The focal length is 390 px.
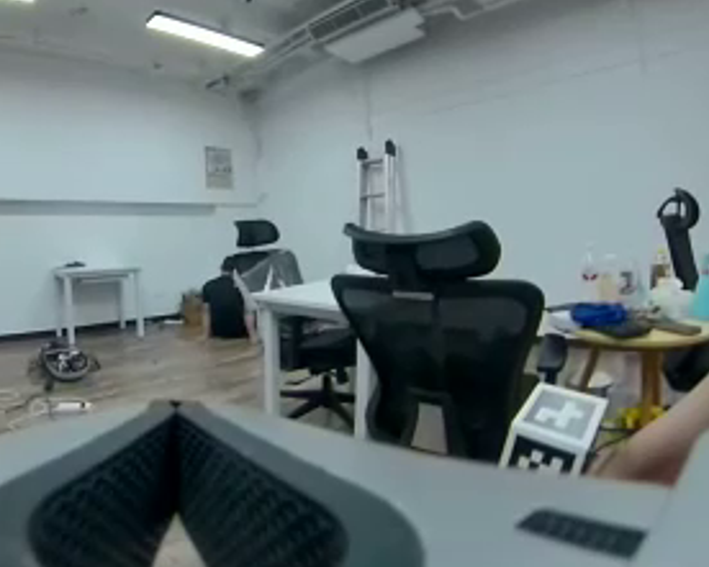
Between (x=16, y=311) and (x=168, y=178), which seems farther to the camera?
(x=168, y=178)

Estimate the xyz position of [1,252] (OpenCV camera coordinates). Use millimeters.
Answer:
(-3268, -177, 2640)

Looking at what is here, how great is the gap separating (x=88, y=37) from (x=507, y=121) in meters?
4.225

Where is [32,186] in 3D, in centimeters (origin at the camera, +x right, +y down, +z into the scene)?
(-305.6, -89.7, 278.1)

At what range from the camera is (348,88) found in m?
4.291

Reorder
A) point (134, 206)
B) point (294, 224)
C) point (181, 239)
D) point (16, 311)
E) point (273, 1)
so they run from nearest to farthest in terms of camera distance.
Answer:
point (16, 311) < point (273, 1) < point (134, 206) < point (181, 239) < point (294, 224)

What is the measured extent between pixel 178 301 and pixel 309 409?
120.00 inches

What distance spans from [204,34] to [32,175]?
7.324ft

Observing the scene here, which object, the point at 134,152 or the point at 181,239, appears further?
the point at 181,239

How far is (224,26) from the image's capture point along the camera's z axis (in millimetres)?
3438

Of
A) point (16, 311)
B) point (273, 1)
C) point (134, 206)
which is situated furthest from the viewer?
point (134, 206)

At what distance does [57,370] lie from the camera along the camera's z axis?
7.287ft

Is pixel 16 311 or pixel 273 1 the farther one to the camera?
pixel 273 1

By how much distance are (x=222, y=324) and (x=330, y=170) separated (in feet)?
7.186

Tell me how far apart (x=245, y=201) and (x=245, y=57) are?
6.373ft

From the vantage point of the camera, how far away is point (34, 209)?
286.7 cm

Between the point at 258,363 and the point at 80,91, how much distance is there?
3379 mm

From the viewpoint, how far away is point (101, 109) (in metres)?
3.277

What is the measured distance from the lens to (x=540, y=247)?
354.9 cm

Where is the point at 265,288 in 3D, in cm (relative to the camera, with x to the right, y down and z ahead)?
(-49.2, 3.6, 221.3)

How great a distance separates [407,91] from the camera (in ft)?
12.957

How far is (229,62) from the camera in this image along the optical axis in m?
4.103

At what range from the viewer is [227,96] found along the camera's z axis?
4708 millimetres
